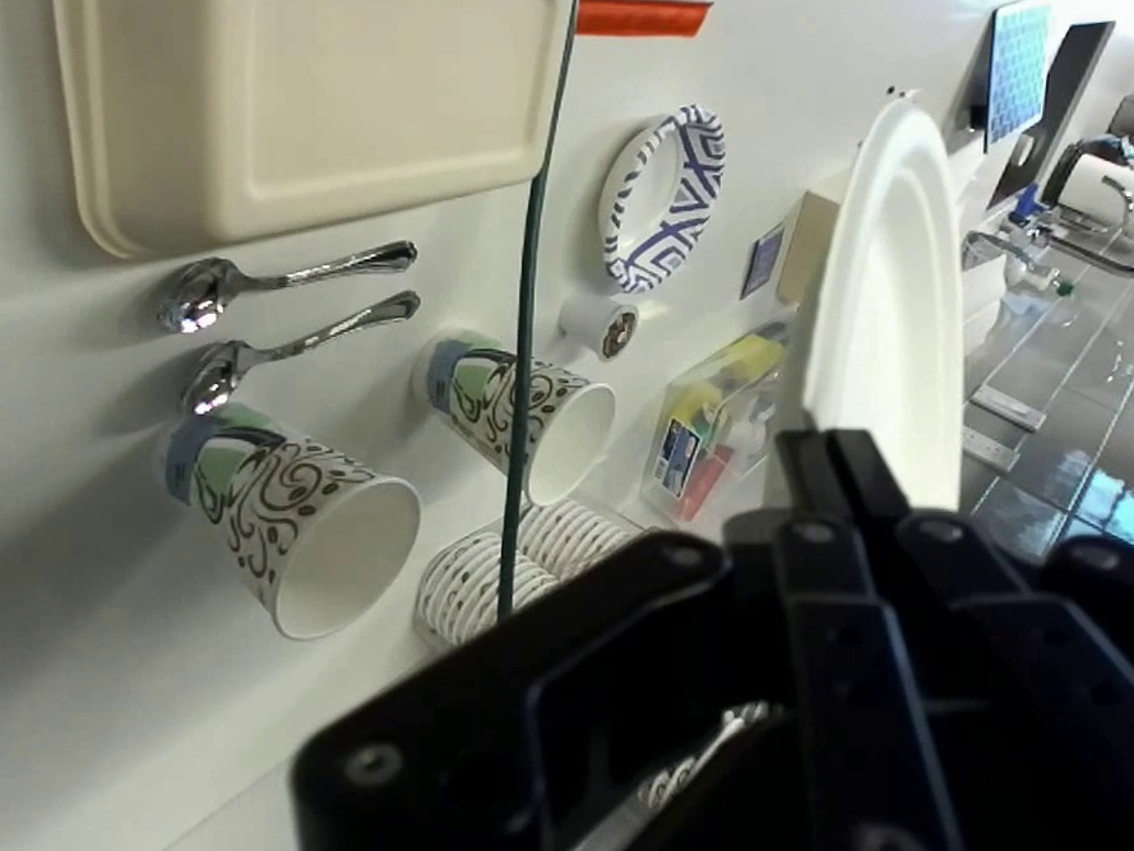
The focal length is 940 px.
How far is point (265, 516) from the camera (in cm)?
41.1
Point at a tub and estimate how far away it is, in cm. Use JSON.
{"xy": [311, 74], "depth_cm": 34.3}
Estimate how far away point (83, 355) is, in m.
0.40
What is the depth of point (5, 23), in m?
0.31
